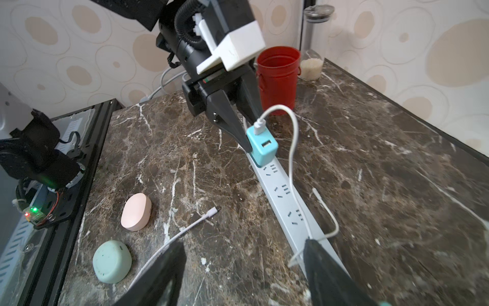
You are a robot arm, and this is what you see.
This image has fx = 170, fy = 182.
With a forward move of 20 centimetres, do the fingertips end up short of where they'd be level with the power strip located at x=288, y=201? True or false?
false
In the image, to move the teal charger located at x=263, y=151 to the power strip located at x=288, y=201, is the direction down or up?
down
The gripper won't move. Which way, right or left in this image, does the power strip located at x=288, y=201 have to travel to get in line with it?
left
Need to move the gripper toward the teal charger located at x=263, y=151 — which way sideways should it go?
right
